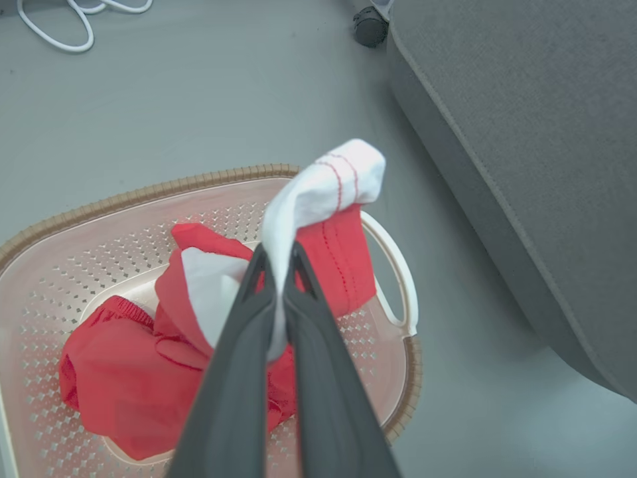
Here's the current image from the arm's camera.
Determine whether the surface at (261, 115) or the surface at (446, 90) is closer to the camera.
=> the surface at (446, 90)
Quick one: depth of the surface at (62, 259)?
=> about 23.2 cm
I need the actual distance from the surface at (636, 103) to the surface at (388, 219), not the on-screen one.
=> about 28.0 cm
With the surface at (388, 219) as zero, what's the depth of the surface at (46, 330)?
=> about -23.6 cm
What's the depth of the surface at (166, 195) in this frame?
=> about 24.5 cm
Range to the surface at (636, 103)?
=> about 25.8 cm
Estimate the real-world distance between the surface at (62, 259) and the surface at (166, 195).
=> about 9.5 cm
